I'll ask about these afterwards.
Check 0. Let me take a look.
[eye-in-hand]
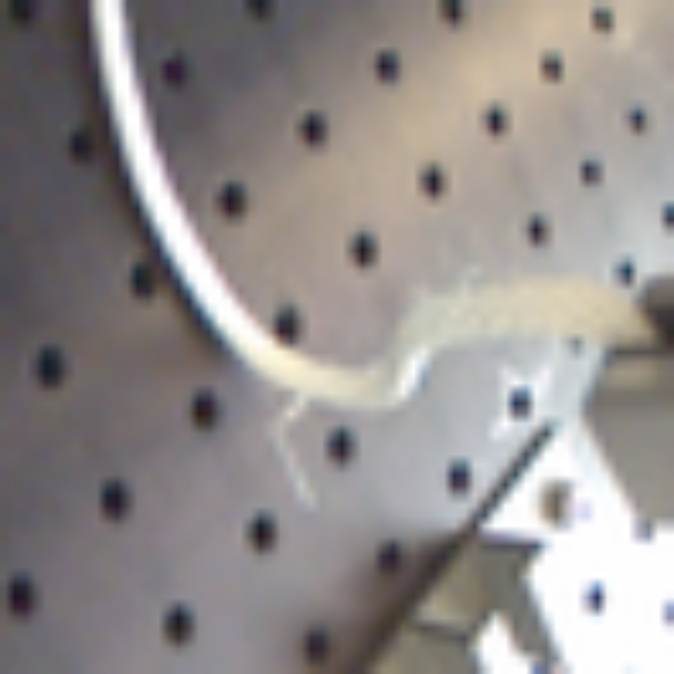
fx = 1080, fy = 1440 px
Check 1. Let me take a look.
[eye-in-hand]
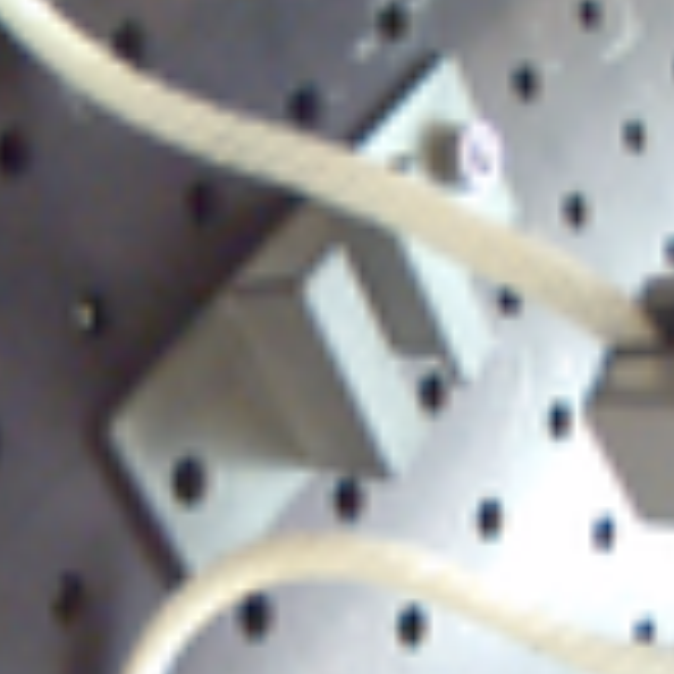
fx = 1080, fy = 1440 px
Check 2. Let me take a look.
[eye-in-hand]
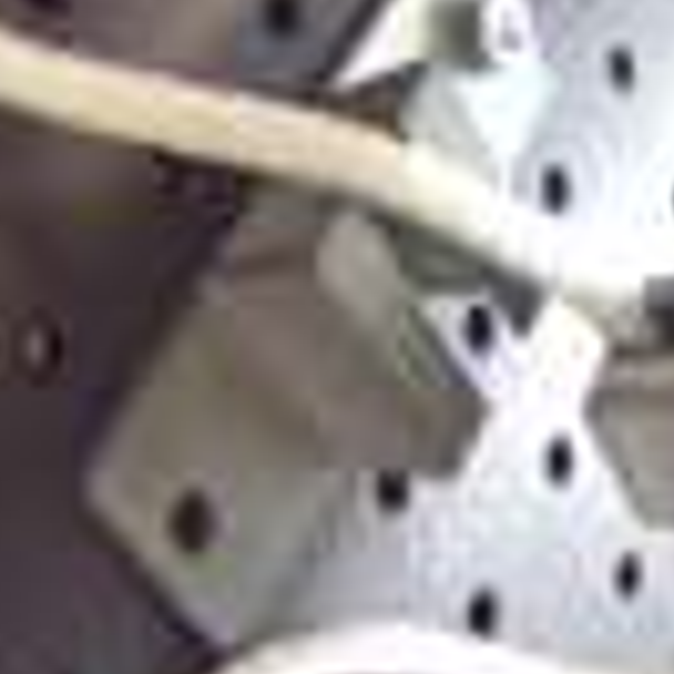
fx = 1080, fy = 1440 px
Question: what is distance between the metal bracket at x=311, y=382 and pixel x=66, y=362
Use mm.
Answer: About 32 millimeters.

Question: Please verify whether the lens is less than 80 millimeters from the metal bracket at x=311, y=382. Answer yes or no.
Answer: No.

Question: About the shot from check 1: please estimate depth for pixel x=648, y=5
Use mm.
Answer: About 248 millimeters.

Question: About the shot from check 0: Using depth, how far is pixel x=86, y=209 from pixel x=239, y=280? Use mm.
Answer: About 37 millimeters.

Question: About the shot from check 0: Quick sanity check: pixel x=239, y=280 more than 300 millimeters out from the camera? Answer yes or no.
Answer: No.

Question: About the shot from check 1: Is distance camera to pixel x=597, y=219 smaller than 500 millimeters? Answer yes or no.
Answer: Yes.

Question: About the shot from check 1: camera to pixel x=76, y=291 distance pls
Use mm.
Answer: About 172 millimeters.

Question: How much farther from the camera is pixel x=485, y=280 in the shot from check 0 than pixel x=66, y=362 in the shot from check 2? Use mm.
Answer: 135 millimeters.

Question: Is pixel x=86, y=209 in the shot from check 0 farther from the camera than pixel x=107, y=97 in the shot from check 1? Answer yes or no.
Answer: Yes.

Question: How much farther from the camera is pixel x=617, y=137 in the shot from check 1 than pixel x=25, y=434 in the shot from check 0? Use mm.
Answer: 35 millimeters.

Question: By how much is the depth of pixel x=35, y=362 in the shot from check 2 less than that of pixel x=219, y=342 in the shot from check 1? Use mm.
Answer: 43 millimeters.

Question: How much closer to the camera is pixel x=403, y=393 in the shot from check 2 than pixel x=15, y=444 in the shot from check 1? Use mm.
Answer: 39 millimeters.

